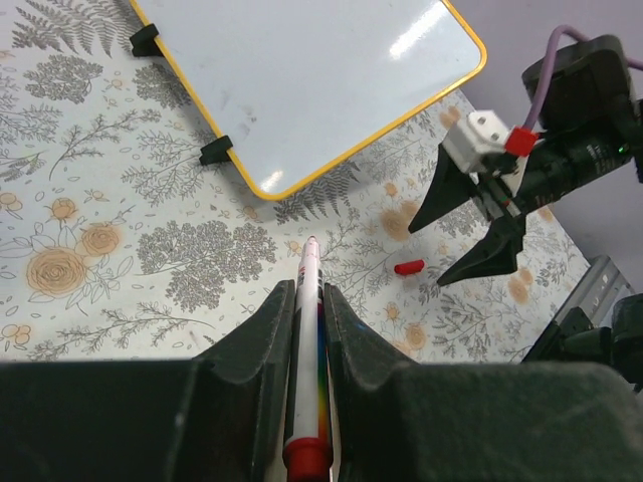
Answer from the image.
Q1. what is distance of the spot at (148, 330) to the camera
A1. 31.6 centimetres

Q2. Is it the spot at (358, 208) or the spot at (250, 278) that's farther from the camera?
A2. the spot at (358, 208)

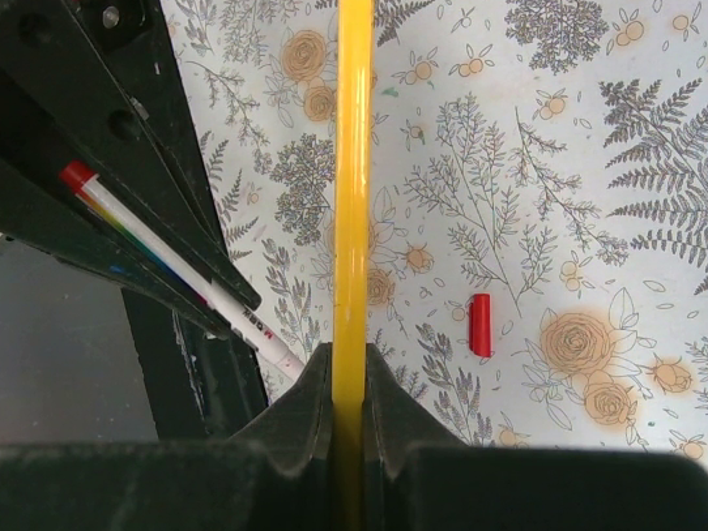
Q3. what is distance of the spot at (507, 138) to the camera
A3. 34.4 centimetres

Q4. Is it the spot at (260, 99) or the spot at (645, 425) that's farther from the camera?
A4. the spot at (260, 99)

